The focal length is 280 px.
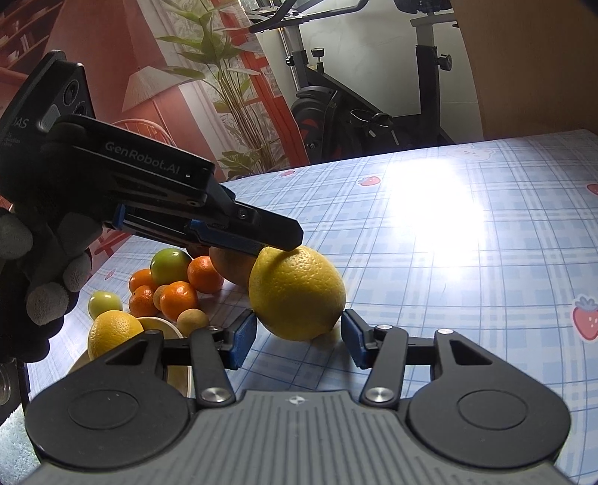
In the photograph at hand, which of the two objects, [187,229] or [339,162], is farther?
[339,162]

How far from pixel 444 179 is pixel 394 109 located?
1.10 m

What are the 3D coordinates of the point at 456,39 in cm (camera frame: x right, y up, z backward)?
(59.4, 77.5, -69.6)

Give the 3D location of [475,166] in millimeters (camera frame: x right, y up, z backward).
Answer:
(203, 91, -262)

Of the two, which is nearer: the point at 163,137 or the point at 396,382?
the point at 396,382

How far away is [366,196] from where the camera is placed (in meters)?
0.30

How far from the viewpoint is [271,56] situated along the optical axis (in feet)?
4.13

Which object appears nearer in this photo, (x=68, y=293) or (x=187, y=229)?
(x=68, y=293)

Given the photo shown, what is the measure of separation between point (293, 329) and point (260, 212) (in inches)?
2.45

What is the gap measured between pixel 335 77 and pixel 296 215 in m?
1.28

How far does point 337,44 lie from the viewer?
111.6 cm

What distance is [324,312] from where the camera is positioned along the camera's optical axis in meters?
0.14

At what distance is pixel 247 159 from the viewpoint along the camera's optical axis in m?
1.10

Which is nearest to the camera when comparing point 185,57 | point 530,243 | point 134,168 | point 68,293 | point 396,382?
point 396,382

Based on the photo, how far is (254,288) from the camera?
0.14 meters

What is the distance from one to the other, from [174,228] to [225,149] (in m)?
0.95

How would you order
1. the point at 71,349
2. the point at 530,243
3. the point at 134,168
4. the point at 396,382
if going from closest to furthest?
the point at 396,382, the point at 134,168, the point at 530,243, the point at 71,349

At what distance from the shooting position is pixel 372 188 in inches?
12.24

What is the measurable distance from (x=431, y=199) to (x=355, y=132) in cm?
94.2

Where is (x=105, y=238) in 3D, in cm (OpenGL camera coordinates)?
(-70.7, 3.0, -85.8)

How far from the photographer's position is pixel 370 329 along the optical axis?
0.10 metres

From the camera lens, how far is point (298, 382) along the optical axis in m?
0.16

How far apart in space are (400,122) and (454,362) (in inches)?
38.51
